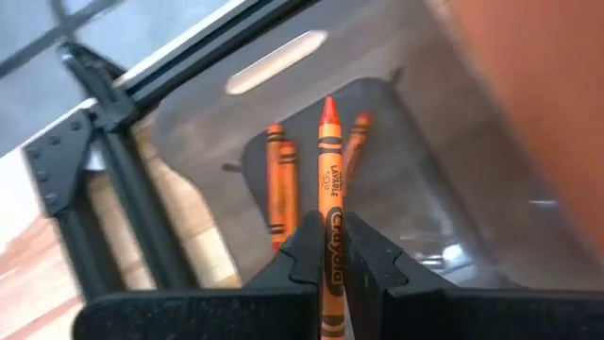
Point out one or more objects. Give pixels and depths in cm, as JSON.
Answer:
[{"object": "orange crayon", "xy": [328, 170], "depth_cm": 9.8}, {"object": "grey bin", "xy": [426, 197], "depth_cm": 19.4}]

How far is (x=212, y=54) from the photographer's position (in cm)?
21.8

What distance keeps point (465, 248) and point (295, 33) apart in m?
0.18

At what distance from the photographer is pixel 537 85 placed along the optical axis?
18.3 cm

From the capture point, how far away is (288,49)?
0.723ft

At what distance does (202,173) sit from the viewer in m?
0.23

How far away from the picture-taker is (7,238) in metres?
0.24

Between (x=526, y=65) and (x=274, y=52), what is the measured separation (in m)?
0.16

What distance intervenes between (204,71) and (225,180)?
0.275ft

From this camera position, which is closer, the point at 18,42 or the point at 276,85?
the point at 276,85

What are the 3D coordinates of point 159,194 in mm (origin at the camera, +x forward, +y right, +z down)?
(226, -108, 16)

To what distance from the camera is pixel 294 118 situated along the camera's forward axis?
0.21m

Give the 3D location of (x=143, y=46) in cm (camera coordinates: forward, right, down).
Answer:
(120.0, -63.7, -49.9)

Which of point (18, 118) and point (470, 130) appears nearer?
point (470, 130)

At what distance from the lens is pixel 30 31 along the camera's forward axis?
132.6cm

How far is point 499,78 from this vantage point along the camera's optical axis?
0.19 metres

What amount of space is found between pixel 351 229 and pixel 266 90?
159 millimetres

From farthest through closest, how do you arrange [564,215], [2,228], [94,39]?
[94,39] > [2,228] > [564,215]
